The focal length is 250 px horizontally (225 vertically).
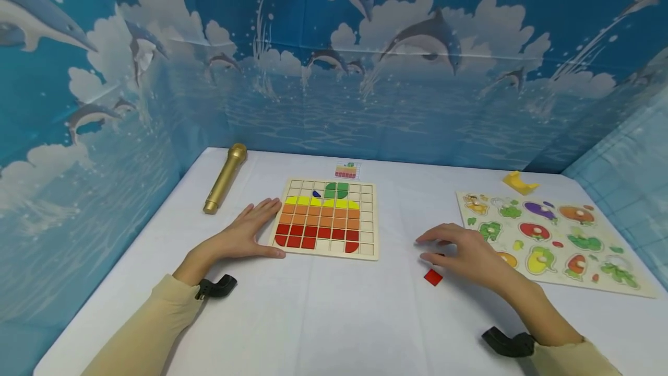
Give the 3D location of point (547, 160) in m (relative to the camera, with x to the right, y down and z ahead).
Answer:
(0.571, -0.079, 0.636)

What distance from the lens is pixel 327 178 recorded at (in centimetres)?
63.3

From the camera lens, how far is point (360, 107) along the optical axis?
56.3cm

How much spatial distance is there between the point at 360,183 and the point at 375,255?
0.684 feet

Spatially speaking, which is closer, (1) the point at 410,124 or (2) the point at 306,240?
(2) the point at 306,240

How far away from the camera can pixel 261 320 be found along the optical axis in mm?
406

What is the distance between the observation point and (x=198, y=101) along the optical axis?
58.9 centimetres

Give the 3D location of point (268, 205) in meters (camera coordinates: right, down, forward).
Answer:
(-0.128, 0.044, 0.564)

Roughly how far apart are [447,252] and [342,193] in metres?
0.26

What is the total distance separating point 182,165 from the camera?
0.64m

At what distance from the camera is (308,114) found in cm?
59.1

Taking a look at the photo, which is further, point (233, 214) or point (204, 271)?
point (233, 214)

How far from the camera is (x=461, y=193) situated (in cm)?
59.5

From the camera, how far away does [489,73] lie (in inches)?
19.02

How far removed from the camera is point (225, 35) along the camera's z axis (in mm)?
462

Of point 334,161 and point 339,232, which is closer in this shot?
point 339,232

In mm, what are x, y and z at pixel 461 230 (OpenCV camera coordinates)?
(231, 81, 420)

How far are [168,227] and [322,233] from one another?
334 millimetres

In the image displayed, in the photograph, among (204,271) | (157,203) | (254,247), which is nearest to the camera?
(204,271)

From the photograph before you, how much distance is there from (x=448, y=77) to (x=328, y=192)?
1.193ft

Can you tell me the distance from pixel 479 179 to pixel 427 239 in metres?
0.29

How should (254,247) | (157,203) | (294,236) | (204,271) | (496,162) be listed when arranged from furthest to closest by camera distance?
1. (496,162)
2. (157,203)
3. (294,236)
4. (254,247)
5. (204,271)

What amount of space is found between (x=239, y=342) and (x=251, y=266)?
0.13 metres
